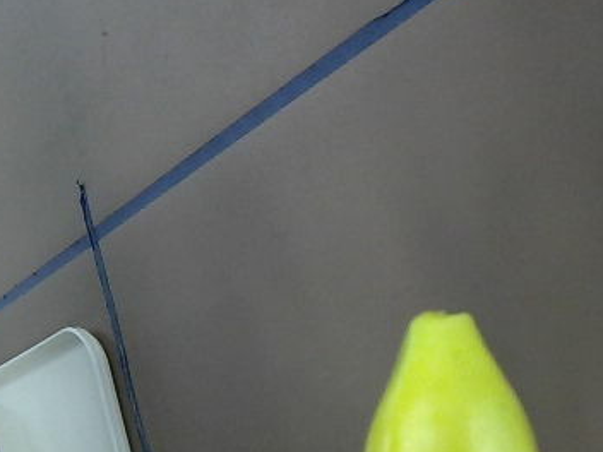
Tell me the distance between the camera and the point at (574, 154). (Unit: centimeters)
28.9 cm
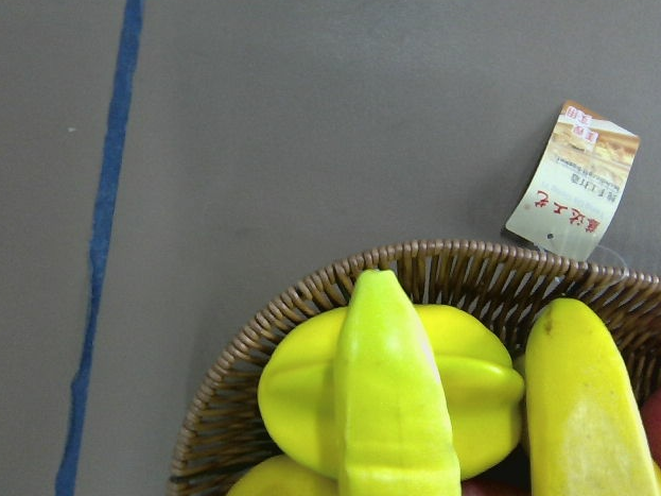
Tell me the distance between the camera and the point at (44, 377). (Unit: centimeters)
24.3 cm
